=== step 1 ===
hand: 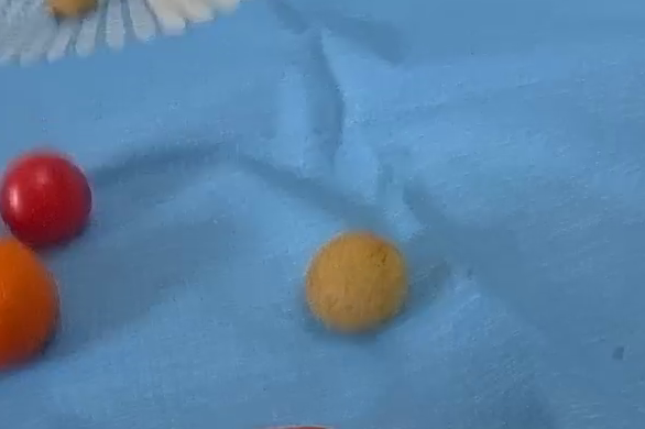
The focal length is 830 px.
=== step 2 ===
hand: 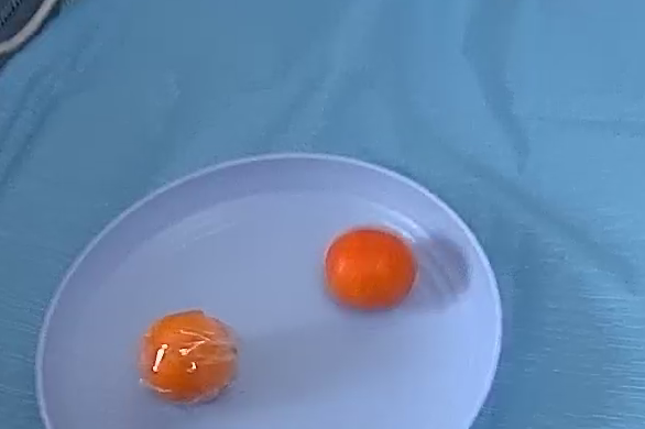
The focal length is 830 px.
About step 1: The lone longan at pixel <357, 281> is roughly 2.6 cm across.
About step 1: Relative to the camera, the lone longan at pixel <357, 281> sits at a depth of 20.3 cm.
